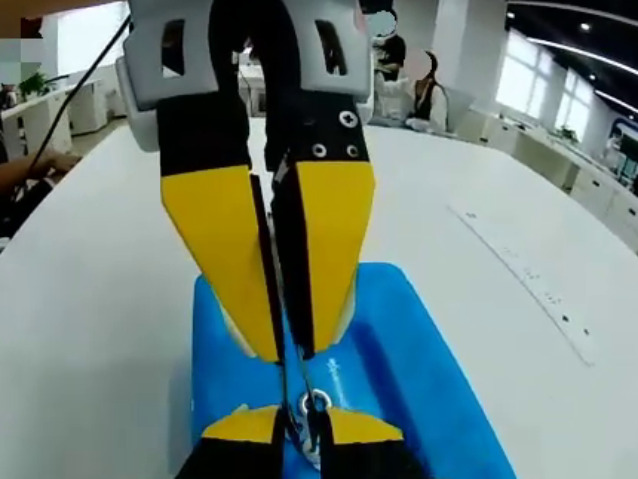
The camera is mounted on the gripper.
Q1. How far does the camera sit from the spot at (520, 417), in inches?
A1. 6.2 inches

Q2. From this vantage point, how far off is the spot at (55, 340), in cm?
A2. 15.3 centimetres

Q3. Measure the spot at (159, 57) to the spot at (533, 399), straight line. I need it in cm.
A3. 28.1 centimetres

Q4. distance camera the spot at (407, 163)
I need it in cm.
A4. 55.3 centimetres

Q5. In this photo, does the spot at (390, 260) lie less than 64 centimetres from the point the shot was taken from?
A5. yes

